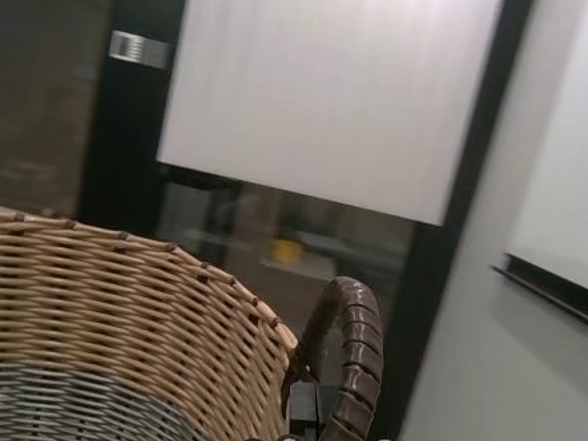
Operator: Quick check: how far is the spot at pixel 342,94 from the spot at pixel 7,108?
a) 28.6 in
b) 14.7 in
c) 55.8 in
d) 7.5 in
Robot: c
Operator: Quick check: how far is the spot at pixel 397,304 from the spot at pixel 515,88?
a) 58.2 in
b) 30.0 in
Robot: b
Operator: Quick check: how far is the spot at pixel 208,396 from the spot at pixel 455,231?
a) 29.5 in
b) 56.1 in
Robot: b
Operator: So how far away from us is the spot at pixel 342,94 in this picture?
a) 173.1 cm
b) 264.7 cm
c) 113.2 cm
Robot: a
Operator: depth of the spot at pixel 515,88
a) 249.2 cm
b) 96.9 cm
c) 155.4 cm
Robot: c
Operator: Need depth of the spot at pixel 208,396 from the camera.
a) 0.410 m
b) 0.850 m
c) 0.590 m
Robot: a
